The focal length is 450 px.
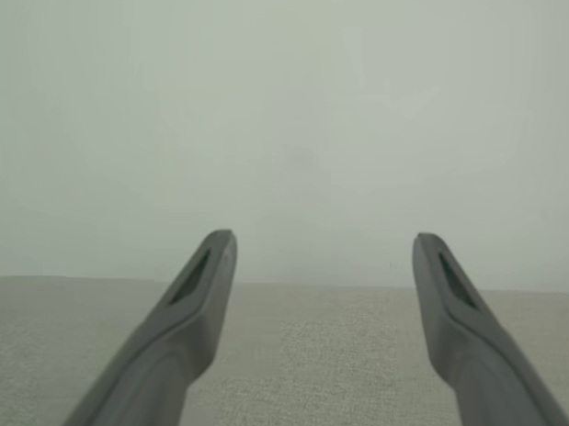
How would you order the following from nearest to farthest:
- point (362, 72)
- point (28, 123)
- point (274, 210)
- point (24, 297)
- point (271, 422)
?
point (271, 422), point (24, 297), point (362, 72), point (274, 210), point (28, 123)

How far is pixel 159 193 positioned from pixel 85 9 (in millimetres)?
306

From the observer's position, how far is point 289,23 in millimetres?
628

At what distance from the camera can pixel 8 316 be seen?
48.1 centimetres

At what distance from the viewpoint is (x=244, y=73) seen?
0.674 meters

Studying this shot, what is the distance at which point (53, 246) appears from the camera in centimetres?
92.2

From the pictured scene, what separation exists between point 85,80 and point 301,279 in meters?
0.482

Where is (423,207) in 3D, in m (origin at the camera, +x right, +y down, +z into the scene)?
(0.204, -0.010, 0.648)

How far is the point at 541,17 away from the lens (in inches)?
20.45

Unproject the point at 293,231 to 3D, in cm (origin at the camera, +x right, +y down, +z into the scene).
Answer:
(1.4, 3.0, 73.4)

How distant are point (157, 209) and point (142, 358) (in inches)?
29.86

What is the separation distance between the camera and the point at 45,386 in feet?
1.144

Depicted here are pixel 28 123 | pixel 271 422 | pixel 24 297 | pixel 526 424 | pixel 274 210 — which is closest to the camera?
pixel 526 424

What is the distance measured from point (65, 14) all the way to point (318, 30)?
414mm

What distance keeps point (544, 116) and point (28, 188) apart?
889mm

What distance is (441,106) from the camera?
594 millimetres

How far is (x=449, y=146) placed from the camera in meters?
0.606

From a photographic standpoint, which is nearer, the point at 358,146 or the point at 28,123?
the point at 358,146

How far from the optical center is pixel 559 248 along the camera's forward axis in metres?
0.601

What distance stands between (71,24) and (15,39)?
0.396ft

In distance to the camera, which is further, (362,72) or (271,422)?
(362,72)

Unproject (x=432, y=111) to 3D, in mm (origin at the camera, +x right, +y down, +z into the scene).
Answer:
(202, -140, 600)

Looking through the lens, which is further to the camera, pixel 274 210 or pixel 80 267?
pixel 80 267
